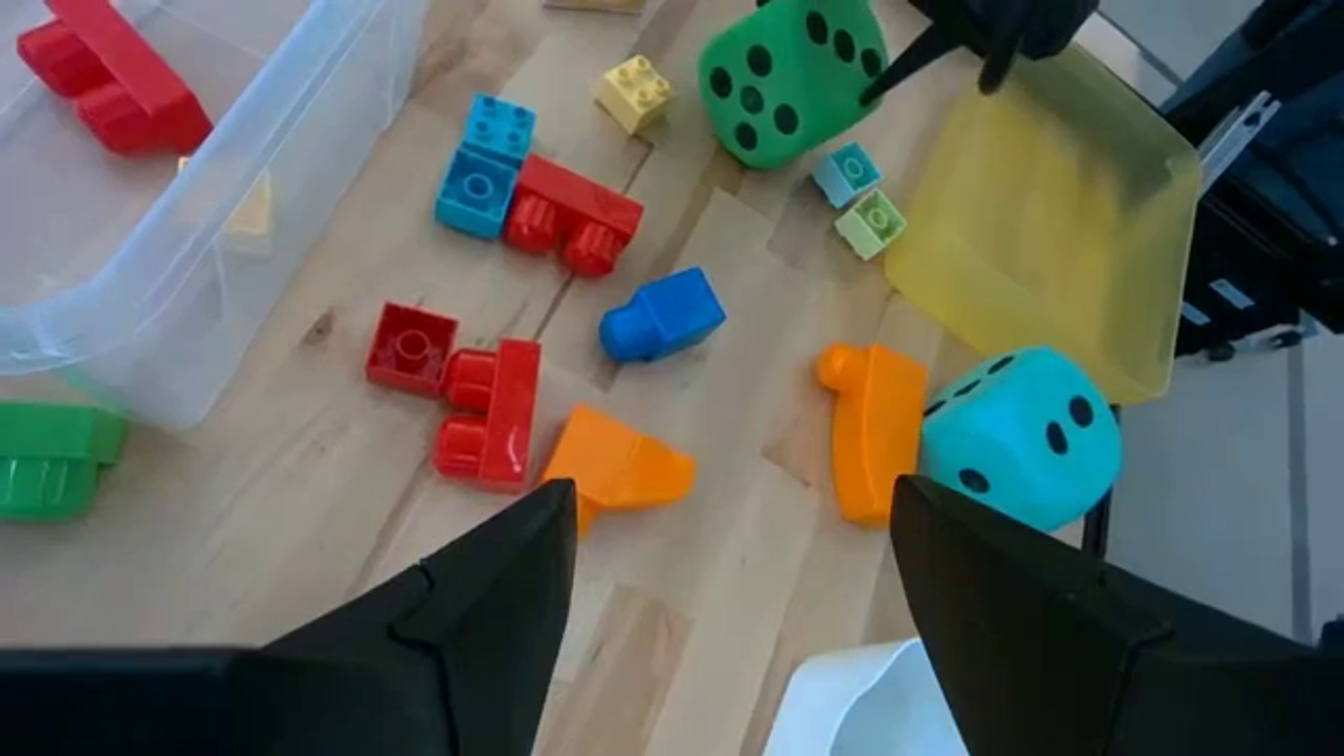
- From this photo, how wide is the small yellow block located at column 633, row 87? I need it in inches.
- about 1.4 inches
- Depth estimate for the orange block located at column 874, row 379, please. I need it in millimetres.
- about 373 millimetres
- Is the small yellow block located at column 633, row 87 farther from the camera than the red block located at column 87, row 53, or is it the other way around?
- the small yellow block
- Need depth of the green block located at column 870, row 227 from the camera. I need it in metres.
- about 0.428 metres
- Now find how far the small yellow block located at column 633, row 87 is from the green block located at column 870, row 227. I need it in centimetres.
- about 16.8 centimetres
